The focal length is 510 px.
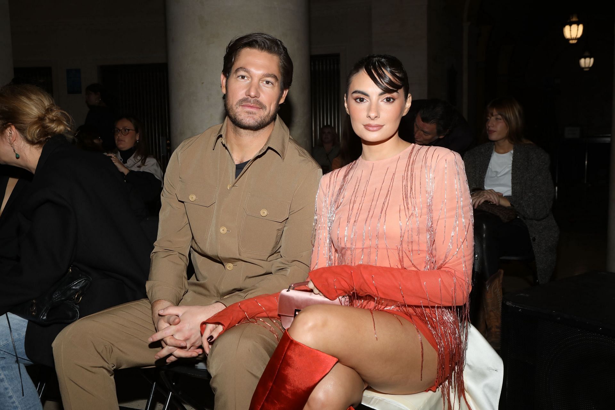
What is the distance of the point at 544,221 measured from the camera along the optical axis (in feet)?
11.8

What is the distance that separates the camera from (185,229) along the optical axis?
93.3 inches

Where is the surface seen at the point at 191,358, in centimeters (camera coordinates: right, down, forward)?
(-46, 61, 204)

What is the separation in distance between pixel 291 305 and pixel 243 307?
0.76 feet

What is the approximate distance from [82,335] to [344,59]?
8.05 meters

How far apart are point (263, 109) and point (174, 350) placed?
42.9 inches

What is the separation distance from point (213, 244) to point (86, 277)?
0.54m

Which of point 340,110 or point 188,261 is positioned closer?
point 188,261

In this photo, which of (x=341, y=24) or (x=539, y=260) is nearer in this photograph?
(x=539, y=260)

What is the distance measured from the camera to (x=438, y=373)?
68.5 inches

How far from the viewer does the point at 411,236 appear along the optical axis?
185 centimetres

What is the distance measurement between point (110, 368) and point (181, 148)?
1014 millimetres

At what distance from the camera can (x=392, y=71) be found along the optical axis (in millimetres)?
1911

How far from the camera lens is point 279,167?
2.29 metres

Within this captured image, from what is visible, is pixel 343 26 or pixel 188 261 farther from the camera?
pixel 343 26

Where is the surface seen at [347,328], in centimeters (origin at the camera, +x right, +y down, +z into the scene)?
(12, 38, 157)

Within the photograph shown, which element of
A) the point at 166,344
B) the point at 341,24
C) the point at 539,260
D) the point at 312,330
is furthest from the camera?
the point at 341,24

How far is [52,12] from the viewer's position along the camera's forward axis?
1009 cm

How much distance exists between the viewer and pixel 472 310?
230cm

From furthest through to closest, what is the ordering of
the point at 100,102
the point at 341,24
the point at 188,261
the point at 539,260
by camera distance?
1. the point at 341,24
2. the point at 100,102
3. the point at 539,260
4. the point at 188,261

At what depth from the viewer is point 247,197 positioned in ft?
7.39

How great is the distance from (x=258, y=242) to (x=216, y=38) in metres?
1.77

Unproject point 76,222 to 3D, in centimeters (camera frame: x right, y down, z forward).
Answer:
(-95, 7, 211)
